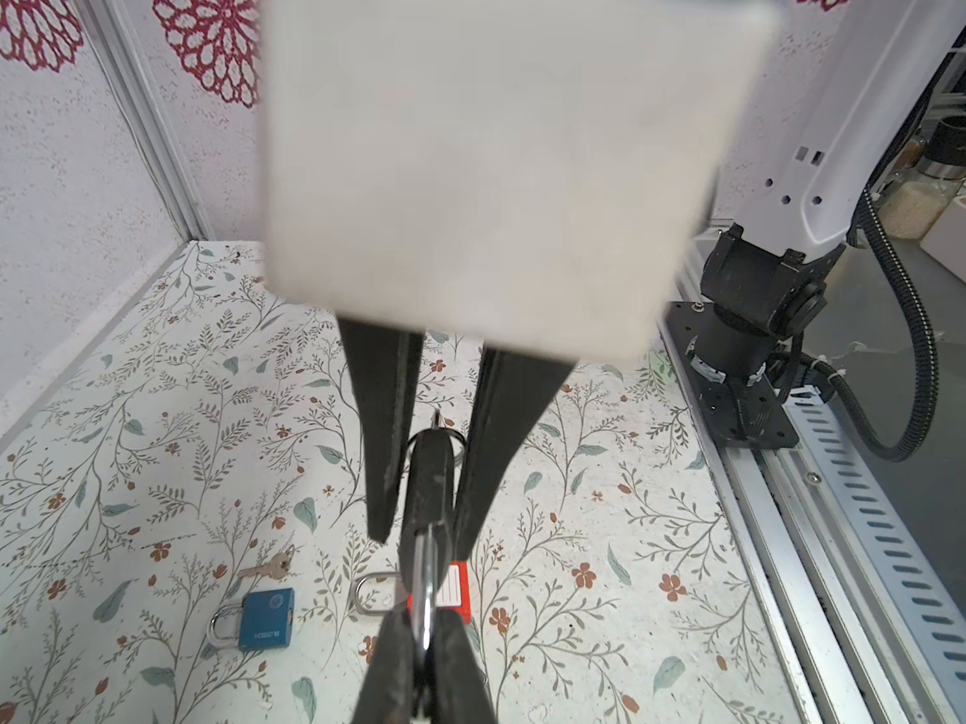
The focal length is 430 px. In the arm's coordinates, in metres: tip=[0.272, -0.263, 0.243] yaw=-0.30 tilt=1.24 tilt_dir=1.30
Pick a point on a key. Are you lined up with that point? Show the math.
Key: pixel (426, 599)
Spot straight below the gripper: (416, 636)
Offset right in the picture: about 0.003 m
Offset up in the picture: about 0.003 m
Picture right, in the arm's axes = (cos(yaw), sin(yaw)) = (cos(-0.30), sin(-0.30)) = (0.955, -0.296)
Picture up, in the arm's axes = (-sin(yaw), cos(yaw)) = (0.296, 0.955)
Move = offset right * picture right + offset up * picture up = 0.003 * (0.955, -0.296) + 0.003 * (0.296, 0.955) = (0.004, 0.002) m
New position = tip + move = (0.272, -0.263) + (0.004, 0.002) = (0.276, -0.261) m
Distance to move = sqrt(0.004^2 + 0.002^2) = 0.004 m
Lined up (within 0.02 m)? 0.004 < 0.02, so yes
